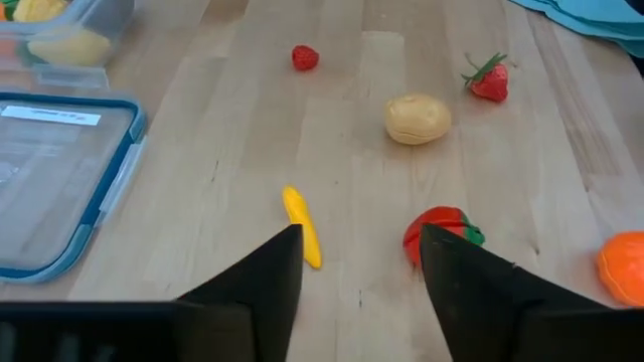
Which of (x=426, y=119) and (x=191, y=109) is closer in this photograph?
(x=426, y=119)

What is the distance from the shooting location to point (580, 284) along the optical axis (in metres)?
0.218

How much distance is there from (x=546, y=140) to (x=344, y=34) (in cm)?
22.5

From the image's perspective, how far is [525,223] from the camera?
0.789 ft

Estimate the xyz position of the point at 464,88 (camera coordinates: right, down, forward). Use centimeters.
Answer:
(13.4, -9.2, 31.2)

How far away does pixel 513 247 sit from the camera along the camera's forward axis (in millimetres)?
231

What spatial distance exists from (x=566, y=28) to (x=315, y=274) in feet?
1.266

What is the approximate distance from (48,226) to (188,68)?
187mm

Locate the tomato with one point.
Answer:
[435, 216]

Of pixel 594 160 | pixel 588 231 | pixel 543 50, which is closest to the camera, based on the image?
pixel 588 231

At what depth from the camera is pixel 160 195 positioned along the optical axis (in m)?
0.253

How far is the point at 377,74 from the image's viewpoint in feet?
1.059

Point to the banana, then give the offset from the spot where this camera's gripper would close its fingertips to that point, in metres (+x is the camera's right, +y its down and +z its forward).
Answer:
[296,204], offset (-0.031, -0.004, 0.131)

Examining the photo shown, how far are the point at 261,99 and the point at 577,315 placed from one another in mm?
297

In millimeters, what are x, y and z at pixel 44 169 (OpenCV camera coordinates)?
(-226, -12, 259)

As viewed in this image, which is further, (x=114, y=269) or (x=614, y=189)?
(x=614, y=189)

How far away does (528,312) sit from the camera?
55 millimetres

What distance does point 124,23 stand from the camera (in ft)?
1.161

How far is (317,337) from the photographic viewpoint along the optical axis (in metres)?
0.201
